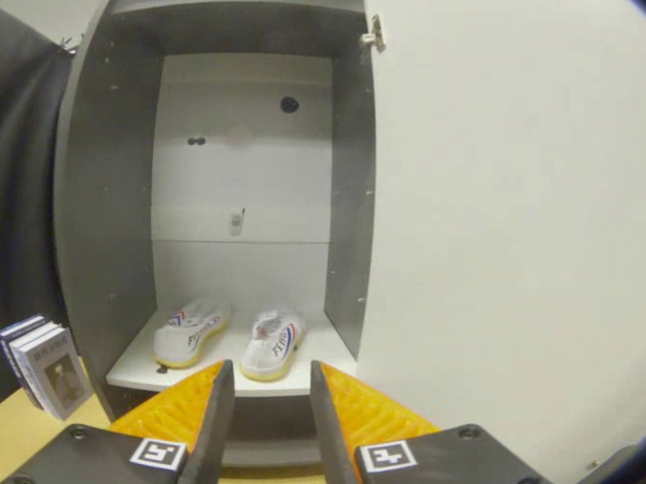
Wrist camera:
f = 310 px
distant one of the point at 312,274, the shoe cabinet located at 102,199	the point at 312,274
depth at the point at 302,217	60.1 centimeters
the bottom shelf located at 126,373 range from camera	31.8 centimeters
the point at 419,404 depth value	24.5 centimeters
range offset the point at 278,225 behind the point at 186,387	48.7 centimeters
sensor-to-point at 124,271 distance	41.1 centimeters
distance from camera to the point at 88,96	25.7 centimeters
